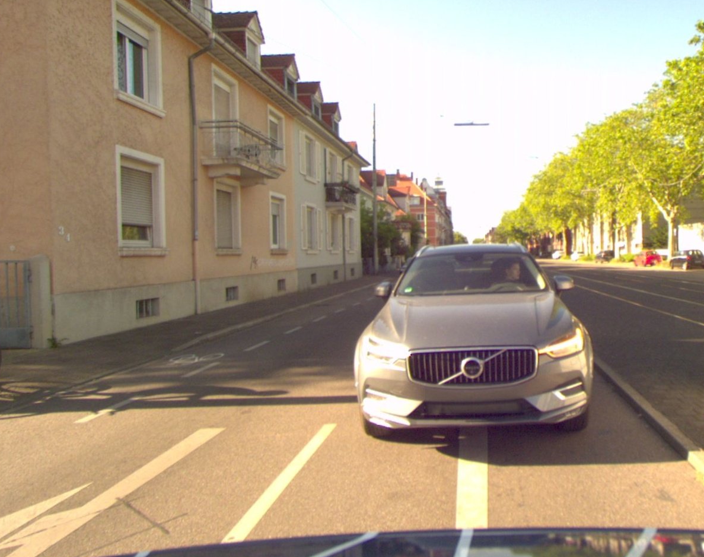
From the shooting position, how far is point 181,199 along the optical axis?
48.0 feet

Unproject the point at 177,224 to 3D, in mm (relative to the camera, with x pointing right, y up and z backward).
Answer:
(-4067, 1356, -14470)

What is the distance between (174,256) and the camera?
1436 cm

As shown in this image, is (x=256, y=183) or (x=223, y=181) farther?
(x=256, y=183)

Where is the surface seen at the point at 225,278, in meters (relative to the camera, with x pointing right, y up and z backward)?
(-3.46, 0.01, -16.99)

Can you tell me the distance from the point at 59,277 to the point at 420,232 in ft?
203

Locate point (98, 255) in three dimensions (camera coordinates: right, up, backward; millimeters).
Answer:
(-4702, 475, -11806)

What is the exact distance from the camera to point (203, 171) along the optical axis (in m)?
15.8

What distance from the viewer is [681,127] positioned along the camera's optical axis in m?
29.2

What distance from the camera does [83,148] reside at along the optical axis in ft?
37.5

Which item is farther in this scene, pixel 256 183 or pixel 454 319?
pixel 256 183

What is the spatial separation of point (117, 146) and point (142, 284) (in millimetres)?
2950

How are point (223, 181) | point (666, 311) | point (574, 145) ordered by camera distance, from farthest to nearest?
point (574, 145), point (223, 181), point (666, 311)

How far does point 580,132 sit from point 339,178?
38.6 m

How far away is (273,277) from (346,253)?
11.0 meters

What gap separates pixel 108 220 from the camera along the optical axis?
12.1 metres

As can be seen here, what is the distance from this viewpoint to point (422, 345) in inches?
160

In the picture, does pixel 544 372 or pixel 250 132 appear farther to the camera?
pixel 250 132

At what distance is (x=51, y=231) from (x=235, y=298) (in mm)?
7402

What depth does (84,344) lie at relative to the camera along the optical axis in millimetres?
11359

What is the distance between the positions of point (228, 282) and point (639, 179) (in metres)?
40.4

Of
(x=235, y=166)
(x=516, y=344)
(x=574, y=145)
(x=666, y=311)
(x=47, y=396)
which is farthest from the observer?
(x=574, y=145)

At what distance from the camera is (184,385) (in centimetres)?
817
